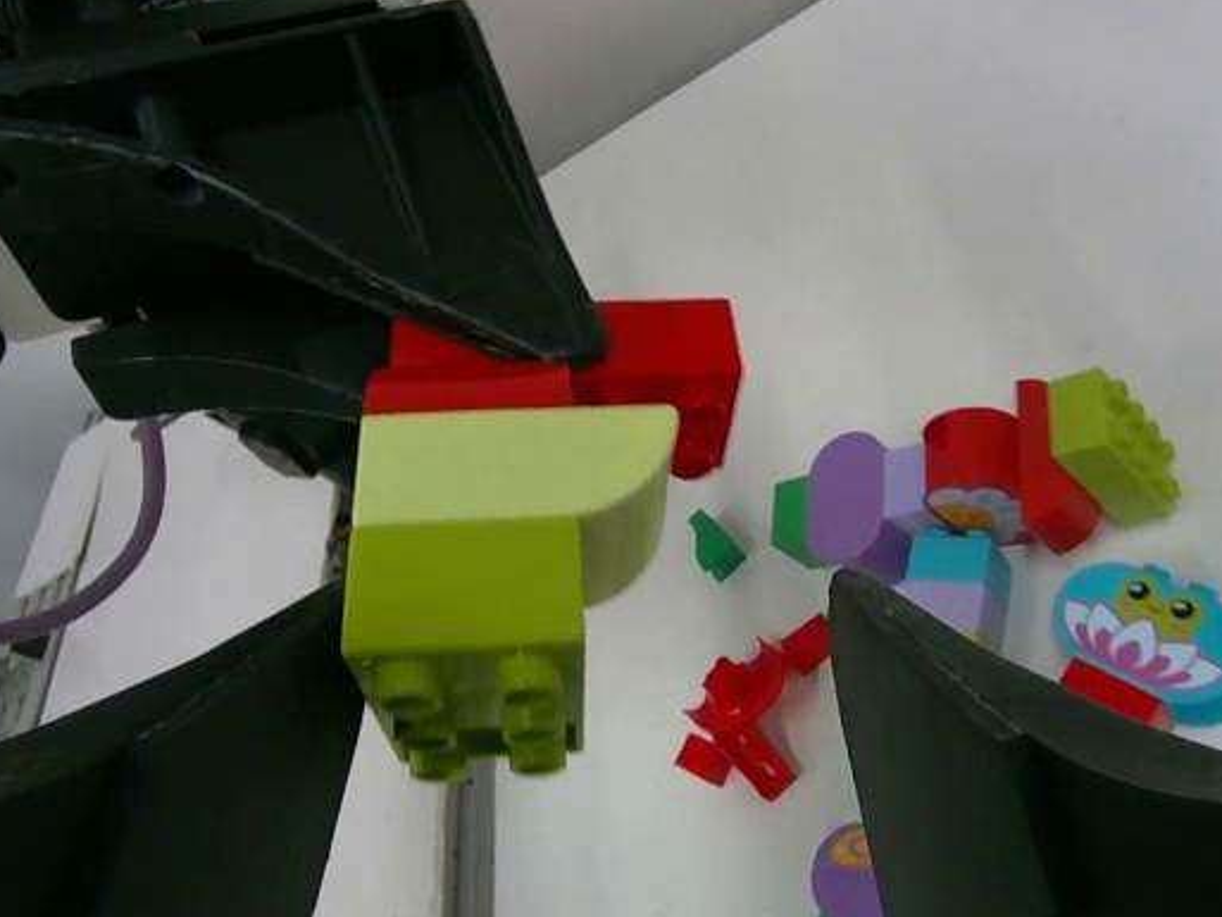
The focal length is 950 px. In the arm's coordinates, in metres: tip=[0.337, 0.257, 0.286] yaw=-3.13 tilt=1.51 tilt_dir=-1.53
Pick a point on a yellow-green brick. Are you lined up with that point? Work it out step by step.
Yellow-green brick: at (1113, 446)
Where the gripper would land if lowered vertically: (600, 592)
Gap right in the image ~ 0.082 m
Gap up in the image ~ 0.121 m
Image right, in the arm's axes = (cos(yaw), sin(yaw)) = (cos(-3.13), sin(-3.13)) = (-1.000, -0.012)
Image up, in the arm's axes = (-sin(yaw), cos(yaw)) = (0.012, -1.000)
Move = gap right * image right + gap up * image up = 0.082 * (-1.000, -0.012) + 0.121 * (0.012, -1.000) = (-0.081, -0.122) m
Goal = tip + move = (0.337, 0.257) + (-0.081, -0.122) = (0.256, 0.135) m
Distance to move = sqrt((-0.081)**2 + (-0.122)**2) = 0.146 m
Lined up (within 0.02 m)? 0.146 >= 0.02, so no
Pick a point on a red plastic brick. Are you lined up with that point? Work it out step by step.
Red plastic brick: at (1061, 513)
Where the gripper would land if lowered vertically: (600, 592)
Gap right in the image ~ 0.058 m
Gap up in the image ~ 0.114 m
Image right, in the arm's axes = (cos(yaw), sin(yaw)) = (cos(-3.13), sin(-3.13)) = (-1.000, -0.012)
Image up, in the arm's axes = (-sin(yaw), cos(yaw)) = (0.012, -1.000)
Move = gap right * image right + gap up * image up = 0.058 * (-1.000, -0.012) + 0.114 * (0.012, -1.000) = (-0.057, -0.115) m
Goal = tip + move = (0.337, 0.257) + (-0.057, -0.115) = (0.280, 0.142) m
Distance to move = sqrt((-0.057)**2 + (-0.115)**2) = 0.128 m
Lined up (within 0.02 m)? 0.128 >= 0.02, so no
